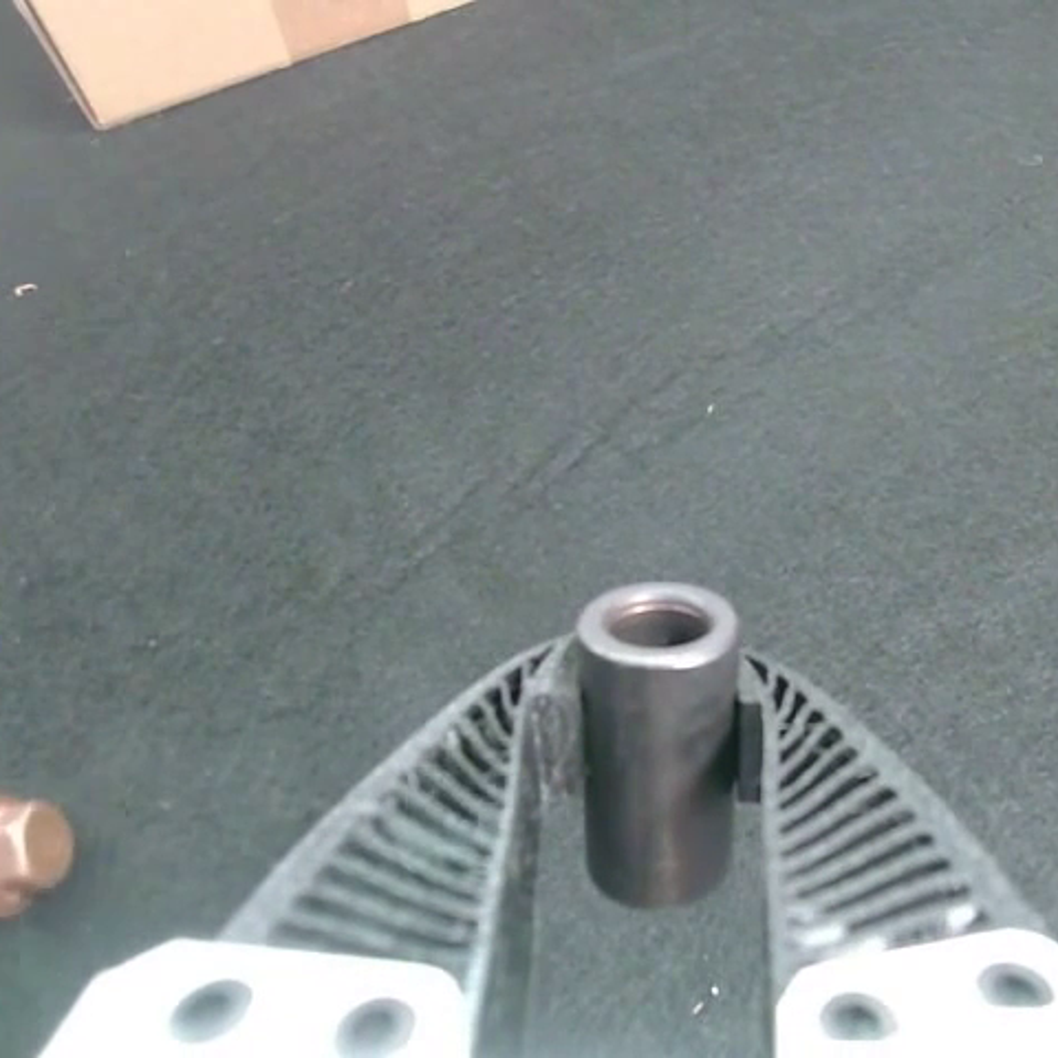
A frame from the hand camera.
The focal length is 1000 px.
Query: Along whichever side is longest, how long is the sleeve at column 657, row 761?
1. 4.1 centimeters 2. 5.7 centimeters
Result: 1
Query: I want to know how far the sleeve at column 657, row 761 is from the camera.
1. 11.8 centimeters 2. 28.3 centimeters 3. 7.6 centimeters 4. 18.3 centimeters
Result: 1
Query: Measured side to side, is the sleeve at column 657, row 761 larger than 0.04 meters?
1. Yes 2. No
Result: 2
